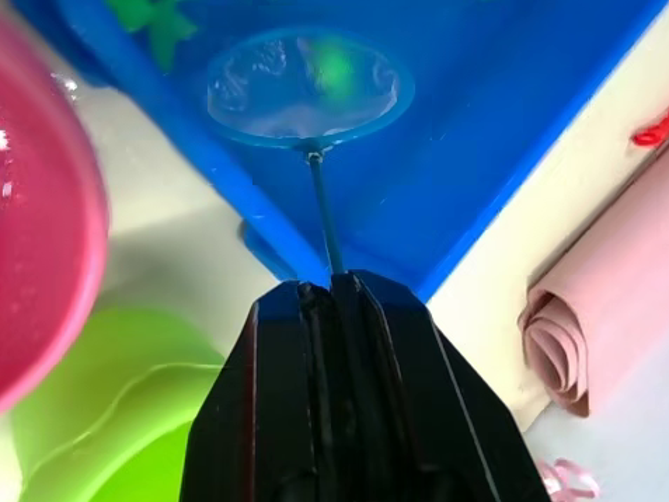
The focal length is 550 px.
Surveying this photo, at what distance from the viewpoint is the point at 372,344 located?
0.073 metres

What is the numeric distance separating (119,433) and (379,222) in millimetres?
156

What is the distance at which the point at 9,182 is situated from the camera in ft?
0.504

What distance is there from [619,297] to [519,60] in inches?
9.59

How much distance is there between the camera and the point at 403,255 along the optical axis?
0.249 m

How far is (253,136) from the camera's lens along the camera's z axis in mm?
161

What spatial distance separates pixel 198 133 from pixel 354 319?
0.101 metres

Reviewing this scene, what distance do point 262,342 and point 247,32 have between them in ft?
0.503

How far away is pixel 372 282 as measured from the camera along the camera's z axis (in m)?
0.084

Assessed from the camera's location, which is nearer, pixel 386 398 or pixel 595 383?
pixel 386 398

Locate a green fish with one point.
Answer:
(333, 62)

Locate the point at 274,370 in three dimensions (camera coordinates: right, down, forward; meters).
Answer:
(-0.007, 0.014, 0.066)

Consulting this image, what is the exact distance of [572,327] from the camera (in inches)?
16.61

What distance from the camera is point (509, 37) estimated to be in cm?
28.4

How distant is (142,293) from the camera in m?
0.224

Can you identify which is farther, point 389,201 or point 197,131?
point 389,201

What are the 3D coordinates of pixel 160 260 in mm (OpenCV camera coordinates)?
(-72, 4, 223)
